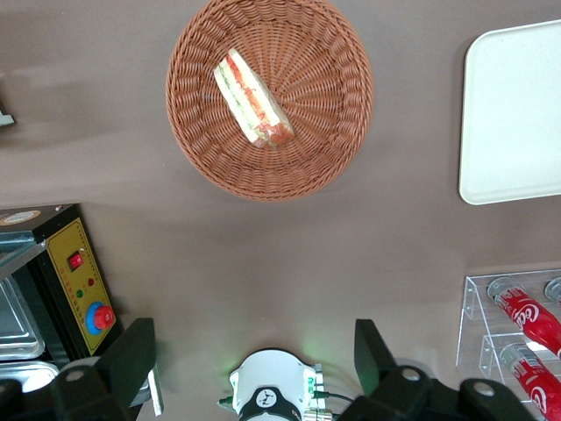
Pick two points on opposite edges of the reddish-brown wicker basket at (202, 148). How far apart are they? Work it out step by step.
Physical size ≈ 29.1 cm
Edges: (166, 100), (372, 100)
Size in pixels = 372 - 166 = 206 px
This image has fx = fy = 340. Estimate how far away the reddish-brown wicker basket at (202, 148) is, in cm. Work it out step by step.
Depth = focal length × physical size / size in pixels = 340 × 29.1 / 206 = 48.0 cm
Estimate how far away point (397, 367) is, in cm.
10.9
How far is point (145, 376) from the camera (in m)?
0.140
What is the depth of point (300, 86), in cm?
50.4
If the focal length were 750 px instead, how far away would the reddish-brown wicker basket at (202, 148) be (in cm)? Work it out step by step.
Depth = focal length × physical size / size in pixels = 750 × 29.1 / 206 = 105.9 cm
